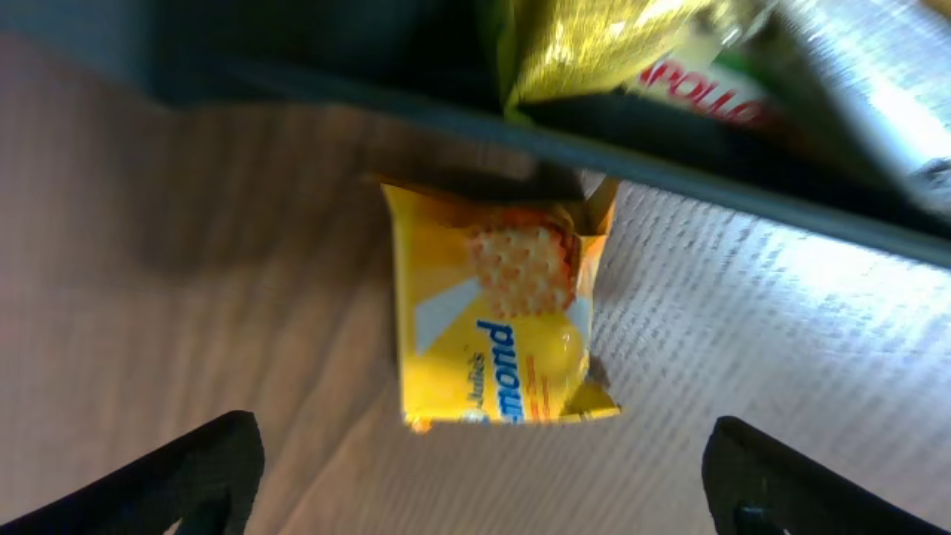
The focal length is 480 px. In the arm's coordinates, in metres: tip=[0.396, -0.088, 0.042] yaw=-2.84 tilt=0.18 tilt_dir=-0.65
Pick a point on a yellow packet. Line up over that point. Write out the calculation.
Yellow packet: at (497, 260)
Spot straight below the gripper: (486, 373)
Gap right in the picture ≈ 0.002 m
Gap up in the picture ≈ 0.029 m
Picture right, in the arm's axes = (cos(yaw), sin(yaw)) = (cos(-2.84), sin(-2.84)) = (-0.955, -0.297)
Picture up, in the arm's axes = (-sin(yaw), cos(yaw)) = (0.297, -0.955)
Move = gap right × picture right + gap up × picture up = 0.002 × (-0.955, -0.297) + 0.029 × (0.297, -0.955) = (0.007, -0.028) m
New position = tip + move = (0.396, -0.088) + (0.007, -0.028) = (0.403, -0.116) m
Distance to move = √(0.007² + (-0.028)²) = 0.029 m
Lined up before the move (within 0.02 m)? 0.029 ≥ 0.02, so no
